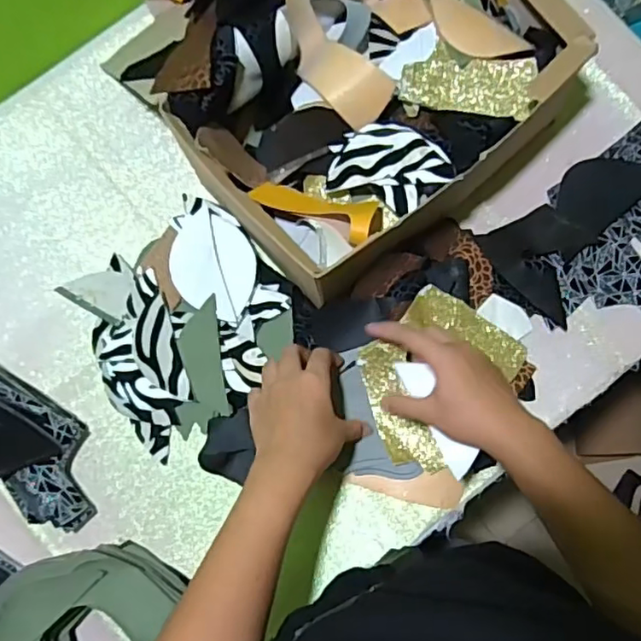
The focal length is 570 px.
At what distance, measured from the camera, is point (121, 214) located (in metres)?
0.627

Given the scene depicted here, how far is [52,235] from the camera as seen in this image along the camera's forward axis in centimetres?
62.1

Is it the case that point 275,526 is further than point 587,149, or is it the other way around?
point 587,149

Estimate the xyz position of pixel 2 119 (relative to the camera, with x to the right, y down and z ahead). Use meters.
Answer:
(-0.311, -0.193, 0.663)

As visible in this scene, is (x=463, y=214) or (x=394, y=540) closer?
(x=394, y=540)

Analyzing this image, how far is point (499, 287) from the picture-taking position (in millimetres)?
554

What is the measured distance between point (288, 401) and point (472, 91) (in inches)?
12.46

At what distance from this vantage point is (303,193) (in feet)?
1.843

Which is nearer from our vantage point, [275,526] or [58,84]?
[275,526]

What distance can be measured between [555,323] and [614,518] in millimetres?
240

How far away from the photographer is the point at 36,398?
0.541 m

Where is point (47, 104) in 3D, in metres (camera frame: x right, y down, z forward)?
(-0.266, -0.208, 0.658)

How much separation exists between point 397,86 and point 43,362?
0.411 m

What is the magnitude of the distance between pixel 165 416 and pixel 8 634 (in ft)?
0.691

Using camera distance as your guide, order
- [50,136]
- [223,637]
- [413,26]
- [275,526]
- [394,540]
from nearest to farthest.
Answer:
[223,637] < [275,526] < [394,540] < [413,26] < [50,136]

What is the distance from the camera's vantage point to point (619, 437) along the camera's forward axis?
45.48 inches

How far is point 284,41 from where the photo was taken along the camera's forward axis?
0.533m

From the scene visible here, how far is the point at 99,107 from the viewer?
2.125 feet

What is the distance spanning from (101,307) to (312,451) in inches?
10.83

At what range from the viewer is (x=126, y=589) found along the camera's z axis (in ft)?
1.577

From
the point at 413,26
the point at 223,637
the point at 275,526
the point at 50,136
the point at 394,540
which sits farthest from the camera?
the point at 50,136

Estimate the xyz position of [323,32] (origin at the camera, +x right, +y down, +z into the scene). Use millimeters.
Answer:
(7, -246, 550)

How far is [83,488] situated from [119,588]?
10.8 centimetres
